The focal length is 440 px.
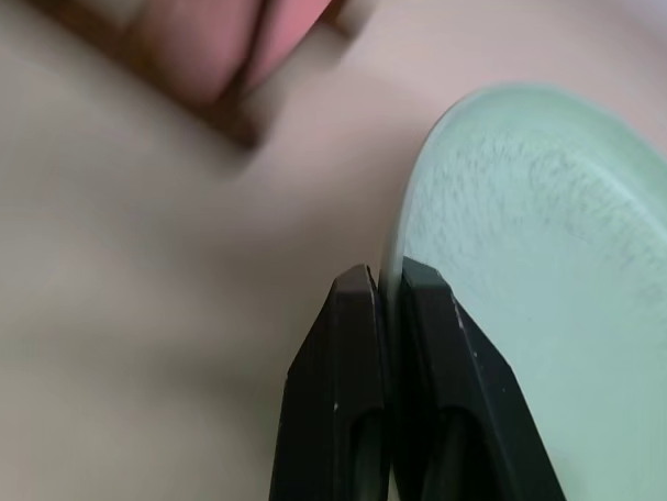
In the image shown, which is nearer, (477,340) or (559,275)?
(477,340)

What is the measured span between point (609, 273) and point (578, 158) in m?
0.047

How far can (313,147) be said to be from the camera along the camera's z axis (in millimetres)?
181

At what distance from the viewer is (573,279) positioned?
155mm

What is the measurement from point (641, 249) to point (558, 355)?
78 mm

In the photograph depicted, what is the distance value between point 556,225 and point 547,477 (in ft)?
0.403

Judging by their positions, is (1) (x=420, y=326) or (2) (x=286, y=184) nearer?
(1) (x=420, y=326)

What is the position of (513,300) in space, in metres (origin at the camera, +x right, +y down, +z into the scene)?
(0.057, 0.016, 0.136)

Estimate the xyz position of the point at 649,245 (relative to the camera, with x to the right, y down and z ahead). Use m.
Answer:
(0.135, -0.002, 0.182)

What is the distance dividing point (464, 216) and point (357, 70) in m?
0.115

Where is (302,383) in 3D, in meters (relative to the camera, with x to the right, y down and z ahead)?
(-0.005, 0.020, 0.064)

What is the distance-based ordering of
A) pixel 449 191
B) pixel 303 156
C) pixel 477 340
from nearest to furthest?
pixel 477 340 < pixel 449 191 < pixel 303 156

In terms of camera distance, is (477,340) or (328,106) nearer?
(477,340)

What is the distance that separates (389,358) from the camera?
0.247ft

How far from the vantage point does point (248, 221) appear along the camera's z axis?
0.155 m

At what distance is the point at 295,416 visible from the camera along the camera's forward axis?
61 mm

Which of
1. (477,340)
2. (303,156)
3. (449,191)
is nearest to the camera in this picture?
(477,340)

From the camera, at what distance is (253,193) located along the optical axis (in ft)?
0.528

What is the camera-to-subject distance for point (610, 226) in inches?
6.86

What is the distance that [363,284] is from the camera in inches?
3.12

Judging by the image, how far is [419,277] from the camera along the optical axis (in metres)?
0.080
